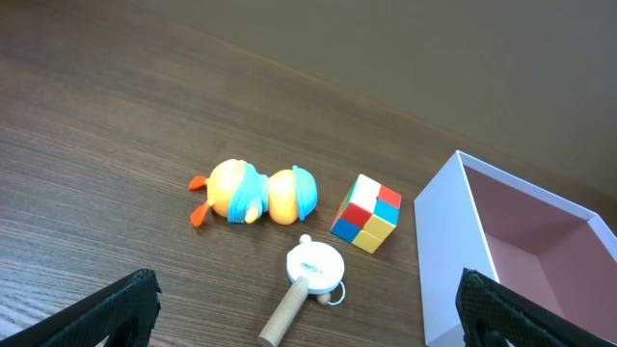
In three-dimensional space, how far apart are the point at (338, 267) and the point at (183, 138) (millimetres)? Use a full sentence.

The actual distance between the point at (338, 267) and the point at (183, 138) is close to 221 millimetres.

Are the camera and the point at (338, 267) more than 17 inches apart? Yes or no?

No

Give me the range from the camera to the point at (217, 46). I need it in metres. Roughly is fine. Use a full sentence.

The estimated depth of the point at (217, 46) from the camera is 0.55 metres.

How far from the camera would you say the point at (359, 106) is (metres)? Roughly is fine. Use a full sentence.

The range from the camera to the point at (359, 106) is 0.57 metres.

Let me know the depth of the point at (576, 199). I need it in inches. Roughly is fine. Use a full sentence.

The point at (576, 199) appears at a camera distance of 24 inches.

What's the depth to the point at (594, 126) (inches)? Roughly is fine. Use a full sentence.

From the viewpoint of this photo, the point at (594, 126) is 24 inches away.

